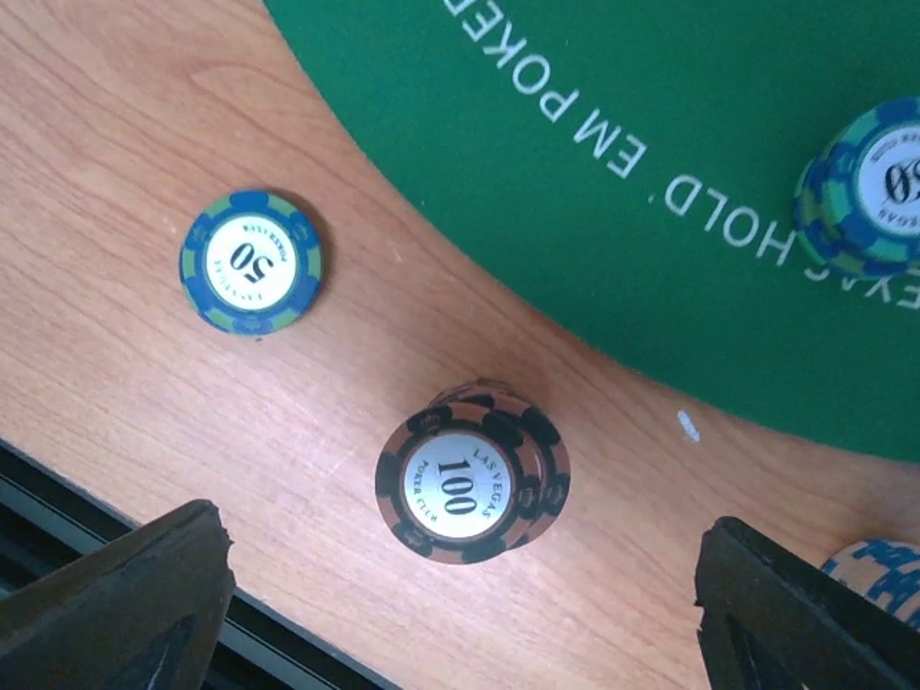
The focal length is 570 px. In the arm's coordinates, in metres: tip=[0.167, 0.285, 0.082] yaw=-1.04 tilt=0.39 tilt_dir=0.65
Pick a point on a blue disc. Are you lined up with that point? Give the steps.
Blue disc: at (250, 258)
Going straight down, the gripper lands at: (475, 480)
Offset right in the picture ~ -0.065 m
Offset up in the picture ~ 0.053 m
Picture right, in the arm's axes = (cos(yaw), sin(yaw)) = (cos(-1.04), sin(-1.04)) = (0.506, -0.862)
Picture up, in the arm's axes = (-sin(yaw), cos(yaw)) = (0.862, 0.506)
Move = offset right * picture right + offset up * picture up = -0.065 * (0.506, -0.862) + 0.053 * (0.862, 0.506) = (0.013, 0.083) m
Goal = tip + move = (0.167, 0.285) + (0.013, 0.083) = (0.180, 0.368) m
Distance to move = sqrt(0.013**2 + 0.083**2) = 0.084 m
Lined up (within 0.02 m)? 0.084 >= 0.02, so no
